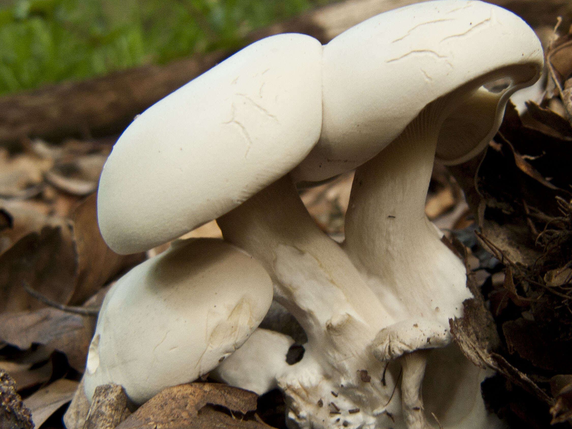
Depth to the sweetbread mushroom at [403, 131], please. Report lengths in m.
The sweetbread mushroom at [403, 131] appears at a camera distance of 0.155 m.
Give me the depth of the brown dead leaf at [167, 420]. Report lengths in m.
The estimated depth of the brown dead leaf at [167, 420] from the camera is 0.148 m.
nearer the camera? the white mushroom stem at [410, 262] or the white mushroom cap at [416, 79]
Of the white mushroom cap at [416, 79] and the white mushroom stem at [410, 262], the one nearer the lens is the white mushroom cap.
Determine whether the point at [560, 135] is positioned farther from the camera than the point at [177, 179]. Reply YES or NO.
YES
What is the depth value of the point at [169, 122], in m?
Looking through the camera, the point at [169, 122] is about 0.137 m away.
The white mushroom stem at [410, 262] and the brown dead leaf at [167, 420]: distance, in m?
The straight-line distance between the white mushroom stem at [410, 262] and the brown dead leaf at [167, 420] is 0.073 m.
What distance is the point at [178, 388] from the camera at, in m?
The estimated depth of the point at [178, 388] from the camera is 0.155 m.
